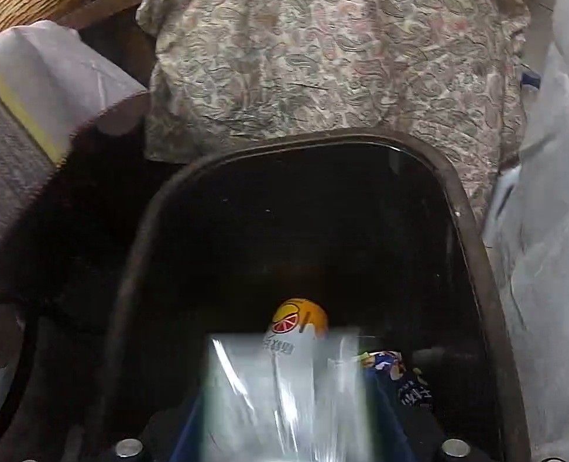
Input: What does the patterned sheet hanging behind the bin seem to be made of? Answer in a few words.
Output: Printed fabric
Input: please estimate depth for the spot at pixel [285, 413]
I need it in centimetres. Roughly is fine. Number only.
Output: 8
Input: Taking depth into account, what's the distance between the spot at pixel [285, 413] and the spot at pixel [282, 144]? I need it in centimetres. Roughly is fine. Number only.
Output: 22
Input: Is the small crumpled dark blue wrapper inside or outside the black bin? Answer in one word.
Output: Inside
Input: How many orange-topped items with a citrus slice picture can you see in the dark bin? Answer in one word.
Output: One
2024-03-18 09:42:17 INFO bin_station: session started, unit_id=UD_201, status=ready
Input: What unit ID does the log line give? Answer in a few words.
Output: UD_201
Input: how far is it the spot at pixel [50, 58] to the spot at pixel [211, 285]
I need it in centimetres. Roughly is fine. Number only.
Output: 23
